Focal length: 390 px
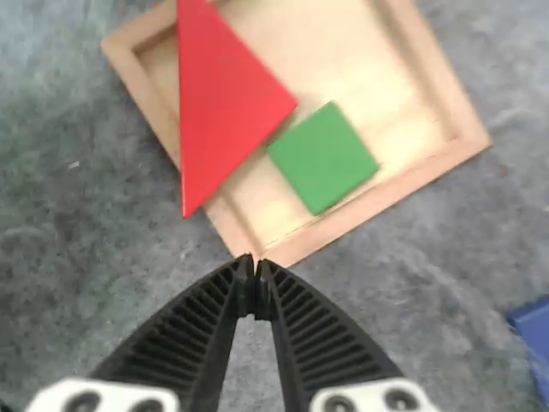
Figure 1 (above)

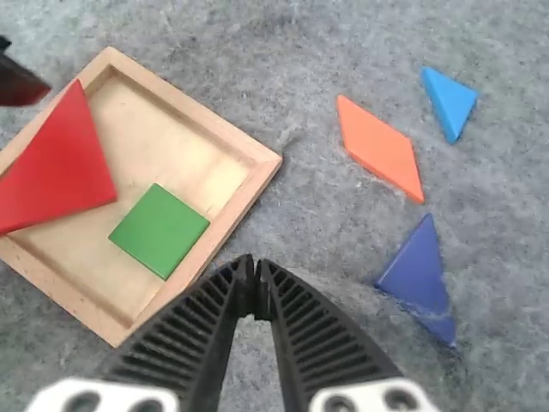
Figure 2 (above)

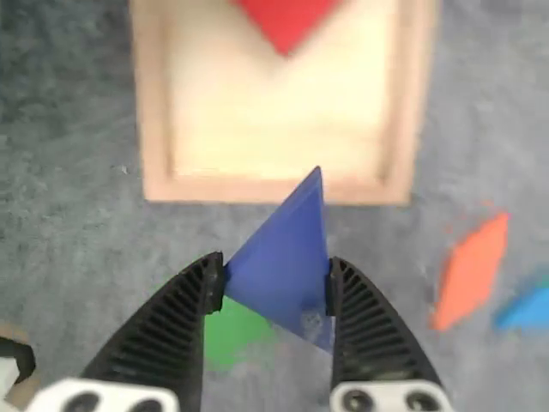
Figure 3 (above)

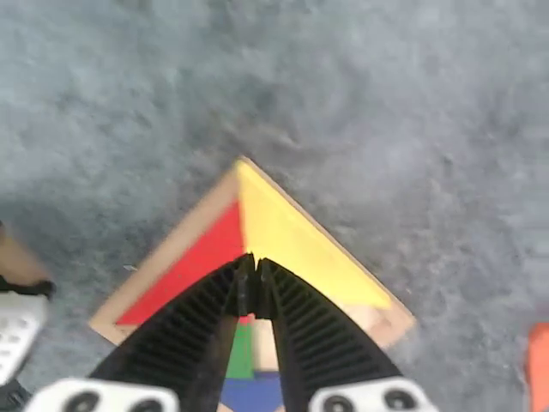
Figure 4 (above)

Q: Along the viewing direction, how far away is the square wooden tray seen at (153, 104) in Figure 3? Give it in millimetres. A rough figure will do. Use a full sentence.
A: Along the camera's viewing axis, the square wooden tray seen at (153, 104) in Figure 3 is 159 mm out.
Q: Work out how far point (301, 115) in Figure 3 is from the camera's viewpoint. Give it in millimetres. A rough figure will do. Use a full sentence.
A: The camera is separated from point (301, 115) in Figure 3 by 176 mm.
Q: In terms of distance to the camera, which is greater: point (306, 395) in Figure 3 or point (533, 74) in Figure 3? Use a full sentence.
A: When point (306, 395) in Figure 3 and point (533, 74) in Figure 3 are compared by camera distance, the farther is point (306, 395) in Figure 3.
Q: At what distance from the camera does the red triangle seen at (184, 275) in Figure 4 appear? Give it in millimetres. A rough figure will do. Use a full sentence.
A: The red triangle seen at (184, 275) in Figure 4 has a depth from the camera of 198 mm.
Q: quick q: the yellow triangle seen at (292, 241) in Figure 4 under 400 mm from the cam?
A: Yes
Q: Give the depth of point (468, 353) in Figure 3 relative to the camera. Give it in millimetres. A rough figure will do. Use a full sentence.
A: Point (468, 353) in Figure 3 lies at roughly 248 mm from the camera.
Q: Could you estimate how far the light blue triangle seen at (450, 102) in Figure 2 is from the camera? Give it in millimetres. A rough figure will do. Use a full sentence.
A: From where the picture was taken, the light blue triangle seen at (450, 102) in Figure 2 is about 218 mm away.
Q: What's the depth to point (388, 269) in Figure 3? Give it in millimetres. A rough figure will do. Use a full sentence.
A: As far as I can tell, point (388, 269) in Figure 3 is 215 mm from the camera.
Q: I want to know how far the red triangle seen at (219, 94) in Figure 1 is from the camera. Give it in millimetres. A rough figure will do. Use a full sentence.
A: Relative to the camera, the red triangle seen at (219, 94) in Figure 1 sits at a depth of 160 mm.
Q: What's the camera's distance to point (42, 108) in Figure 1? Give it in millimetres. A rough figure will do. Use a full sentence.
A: The depth of point (42, 108) in Figure 1 is 169 mm.
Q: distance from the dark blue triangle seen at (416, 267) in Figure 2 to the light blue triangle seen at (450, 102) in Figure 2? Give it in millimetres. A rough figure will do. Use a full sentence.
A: A straight line from the dark blue triangle seen at (416, 267) in Figure 2 to the light blue triangle seen at (450, 102) in Figure 2 would be 96 mm long.
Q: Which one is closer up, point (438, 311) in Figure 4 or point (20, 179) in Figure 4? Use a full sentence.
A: Comparing how far point (438, 311) in Figure 4 and point (20, 179) in Figure 4 are from the camera, the nearer is point (20, 179) in Figure 4.
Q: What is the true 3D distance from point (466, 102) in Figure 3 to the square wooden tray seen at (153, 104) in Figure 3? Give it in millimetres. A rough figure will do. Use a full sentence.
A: The distance from point (466, 102) in Figure 3 to the square wooden tray seen at (153, 104) in Figure 3 is 149 mm.
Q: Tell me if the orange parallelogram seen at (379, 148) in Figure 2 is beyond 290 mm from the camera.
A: No
